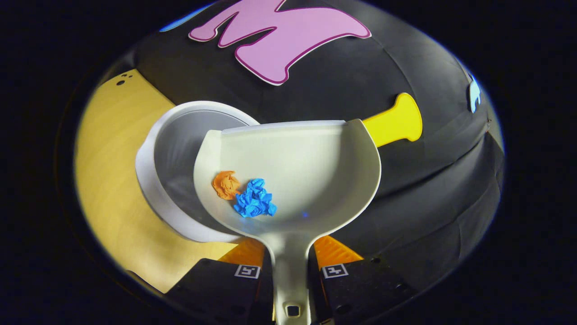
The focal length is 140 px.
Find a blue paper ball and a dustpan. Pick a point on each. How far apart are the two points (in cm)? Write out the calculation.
Blue paper ball: at (254, 204), depth ≈ 14.7 cm
Dustpan: at (315, 172), depth ≈ 16.1 cm
Gap across the image ≈ 7.7 cm
Depth gap = 16.1 − 14.7 = 1.4 cm
Straight-line distance = √(gap across the image² + depth gap²) = √(7.7² + 1.4²) = 7.8 cm
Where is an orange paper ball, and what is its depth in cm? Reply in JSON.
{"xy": [226, 184], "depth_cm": 15.2}
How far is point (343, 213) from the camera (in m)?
0.13
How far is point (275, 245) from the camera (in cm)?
9.7
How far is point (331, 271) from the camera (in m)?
0.06
